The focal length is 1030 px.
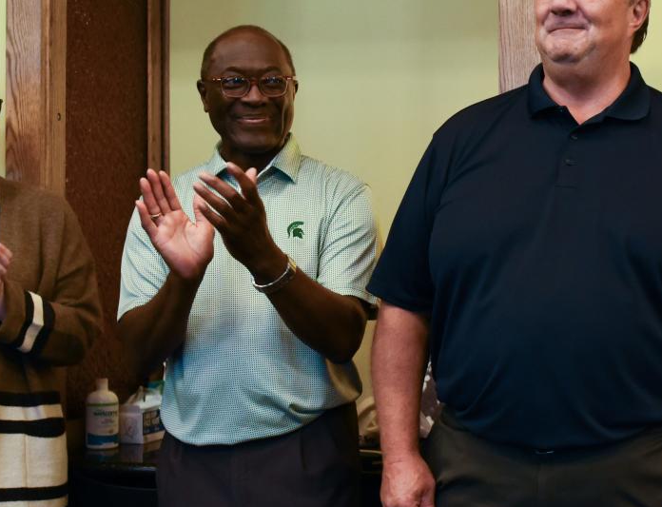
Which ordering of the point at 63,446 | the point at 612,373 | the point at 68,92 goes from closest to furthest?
1. the point at 612,373
2. the point at 63,446
3. the point at 68,92

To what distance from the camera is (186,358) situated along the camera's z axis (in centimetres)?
188

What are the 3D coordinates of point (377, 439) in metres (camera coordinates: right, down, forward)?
(0.12, 0.46, 2.57)

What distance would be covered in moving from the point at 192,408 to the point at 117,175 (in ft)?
4.02

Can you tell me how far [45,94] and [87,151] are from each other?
0.30 m

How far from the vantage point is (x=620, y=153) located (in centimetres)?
158

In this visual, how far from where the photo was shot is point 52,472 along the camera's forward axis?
7.00 feet

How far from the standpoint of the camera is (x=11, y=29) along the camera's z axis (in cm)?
246

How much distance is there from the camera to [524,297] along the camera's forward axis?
1518 mm

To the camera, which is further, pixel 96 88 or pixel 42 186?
pixel 96 88

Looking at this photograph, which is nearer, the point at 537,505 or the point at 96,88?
the point at 537,505

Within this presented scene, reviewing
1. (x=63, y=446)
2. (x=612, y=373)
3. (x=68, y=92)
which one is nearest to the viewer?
(x=612, y=373)

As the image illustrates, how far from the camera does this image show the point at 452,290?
63.7 inches

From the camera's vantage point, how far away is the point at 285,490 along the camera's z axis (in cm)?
180

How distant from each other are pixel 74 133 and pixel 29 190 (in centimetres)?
46

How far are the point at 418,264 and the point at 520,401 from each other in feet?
0.99

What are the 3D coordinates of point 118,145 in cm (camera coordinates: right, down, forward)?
(-60, -31, 293)

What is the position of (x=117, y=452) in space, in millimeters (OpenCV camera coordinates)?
(-531, 495, 2574)

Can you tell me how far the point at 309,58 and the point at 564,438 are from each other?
5.92 ft

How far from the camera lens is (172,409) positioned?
191 centimetres

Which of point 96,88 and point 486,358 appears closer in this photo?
point 486,358

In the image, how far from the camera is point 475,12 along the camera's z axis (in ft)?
9.59

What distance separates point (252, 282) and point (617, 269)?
0.69 meters
